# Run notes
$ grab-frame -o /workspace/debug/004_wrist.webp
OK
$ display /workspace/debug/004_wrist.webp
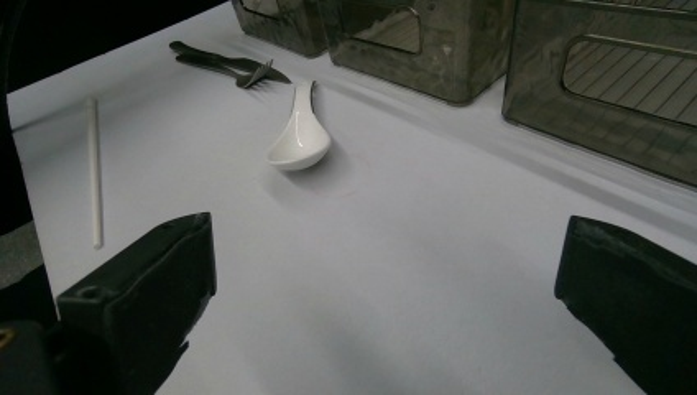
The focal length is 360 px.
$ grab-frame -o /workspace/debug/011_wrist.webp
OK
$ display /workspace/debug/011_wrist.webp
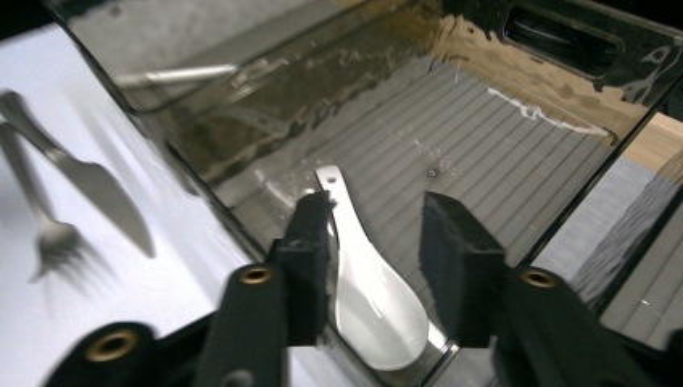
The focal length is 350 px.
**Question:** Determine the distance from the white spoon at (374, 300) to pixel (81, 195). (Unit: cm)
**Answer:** Approximately 21.3 centimeters

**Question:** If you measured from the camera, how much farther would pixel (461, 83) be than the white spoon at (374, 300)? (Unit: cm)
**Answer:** Approximately 11.7 centimeters

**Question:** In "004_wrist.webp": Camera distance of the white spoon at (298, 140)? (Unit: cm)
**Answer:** Approximately 25.3 centimeters

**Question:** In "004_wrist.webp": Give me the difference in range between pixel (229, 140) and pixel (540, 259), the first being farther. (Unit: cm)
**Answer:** Approximately 12.1 centimeters

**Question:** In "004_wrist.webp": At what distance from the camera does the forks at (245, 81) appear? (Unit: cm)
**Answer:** Approximately 34.1 centimeters

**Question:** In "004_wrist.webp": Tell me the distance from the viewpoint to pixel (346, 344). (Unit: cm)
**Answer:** Approximately 15.2 centimeters

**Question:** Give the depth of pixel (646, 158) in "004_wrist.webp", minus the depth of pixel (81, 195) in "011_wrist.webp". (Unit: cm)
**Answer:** -6.1 centimeters

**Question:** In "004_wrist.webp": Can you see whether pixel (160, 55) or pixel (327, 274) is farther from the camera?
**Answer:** Pixel (160, 55)

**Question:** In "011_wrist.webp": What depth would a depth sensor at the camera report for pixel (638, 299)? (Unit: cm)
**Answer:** Approximately 18.7 centimeters

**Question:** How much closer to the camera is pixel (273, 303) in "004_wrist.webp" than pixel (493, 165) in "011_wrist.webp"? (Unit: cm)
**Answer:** 7.0 centimeters

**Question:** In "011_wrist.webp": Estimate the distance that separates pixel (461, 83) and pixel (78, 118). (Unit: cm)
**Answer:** Approximately 32.1 centimeters

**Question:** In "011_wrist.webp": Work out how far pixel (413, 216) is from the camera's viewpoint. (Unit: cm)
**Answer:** Approximately 22.1 centimeters

